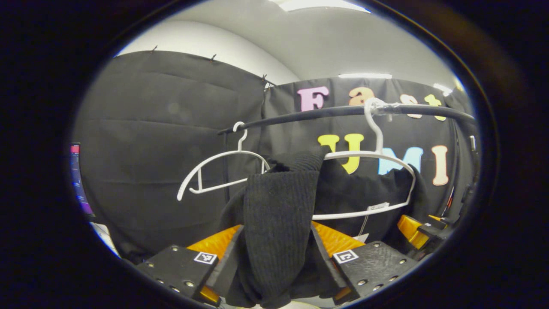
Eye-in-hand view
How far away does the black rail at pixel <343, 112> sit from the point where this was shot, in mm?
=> 195 mm
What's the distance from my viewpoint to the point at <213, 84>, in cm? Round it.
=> 88 cm
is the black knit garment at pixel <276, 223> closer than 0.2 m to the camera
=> yes
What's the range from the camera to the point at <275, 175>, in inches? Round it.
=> 4 in
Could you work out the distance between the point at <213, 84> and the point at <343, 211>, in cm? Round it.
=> 119 cm
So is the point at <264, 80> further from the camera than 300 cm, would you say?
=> no
